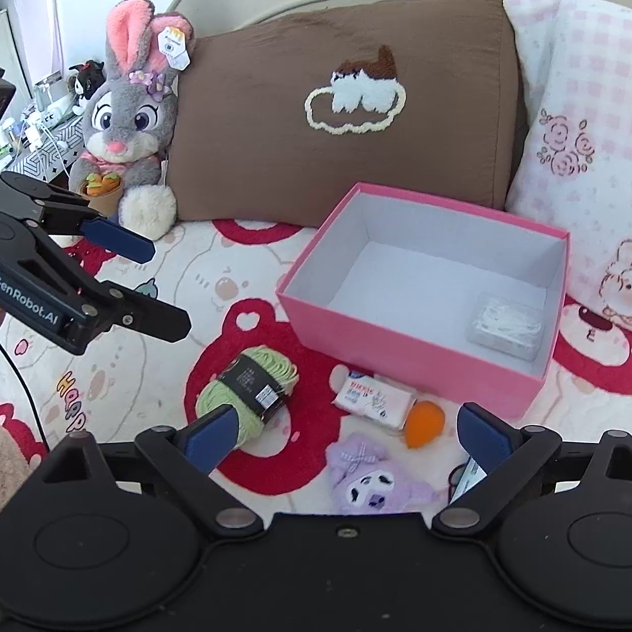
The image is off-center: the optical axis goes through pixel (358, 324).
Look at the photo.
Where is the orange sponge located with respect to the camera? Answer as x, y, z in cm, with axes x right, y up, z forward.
(7.9, -10.1, 37.2)
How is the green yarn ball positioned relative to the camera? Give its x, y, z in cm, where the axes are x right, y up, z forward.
(-10.2, -6.9, 38.4)
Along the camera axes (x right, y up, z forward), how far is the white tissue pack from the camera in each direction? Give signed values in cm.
(3.0, -8.0, 41.0)
